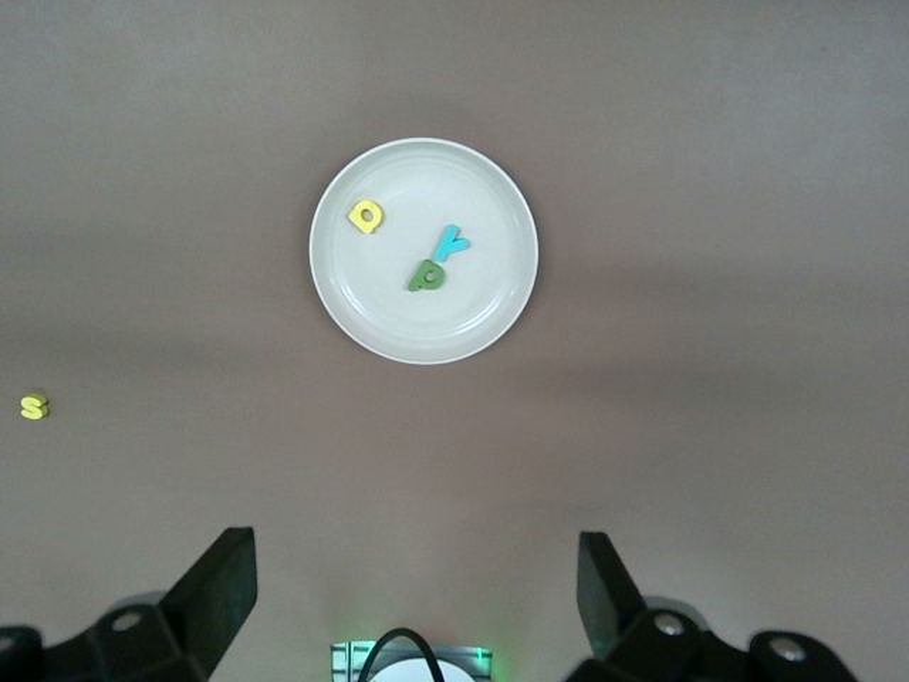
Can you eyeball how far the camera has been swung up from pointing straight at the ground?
19°
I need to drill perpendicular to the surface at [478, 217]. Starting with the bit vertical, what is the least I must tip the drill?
3°
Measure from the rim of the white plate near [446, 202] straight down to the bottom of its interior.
0.018 m
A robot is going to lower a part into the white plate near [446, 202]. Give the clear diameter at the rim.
0.184 m
